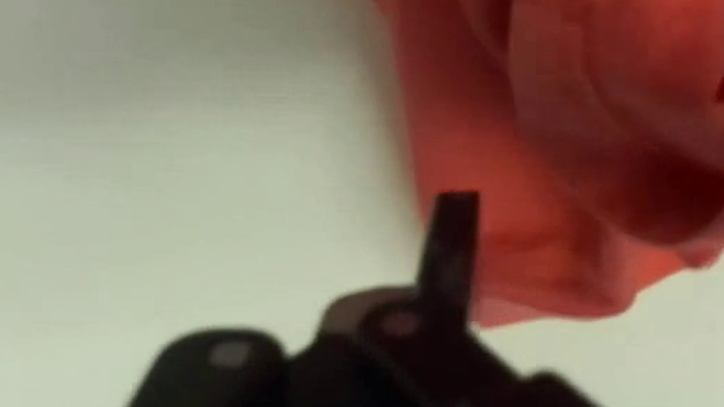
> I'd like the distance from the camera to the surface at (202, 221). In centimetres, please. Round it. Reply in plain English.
Looking through the camera, the surface at (202, 221) is about 23 centimetres away.
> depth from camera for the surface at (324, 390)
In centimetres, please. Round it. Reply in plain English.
The surface at (324, 390) appears at a camera distance of 12 centimetres.
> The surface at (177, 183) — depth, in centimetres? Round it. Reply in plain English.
The camera sees the surface at (177, 183) at a depth of 23 centimetres.
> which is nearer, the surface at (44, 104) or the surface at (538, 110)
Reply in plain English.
In this photo, of the surface at (44, 104) and the surface at (538, 110), the one closer to the camera is the surface at (538, 110).
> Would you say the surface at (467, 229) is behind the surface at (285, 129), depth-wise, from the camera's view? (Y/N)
N
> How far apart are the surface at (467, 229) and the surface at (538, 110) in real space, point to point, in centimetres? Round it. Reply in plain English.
Taking depth into account, the surface at (467, 229) and the surface at (538, 110) are 3 centimetres apart.
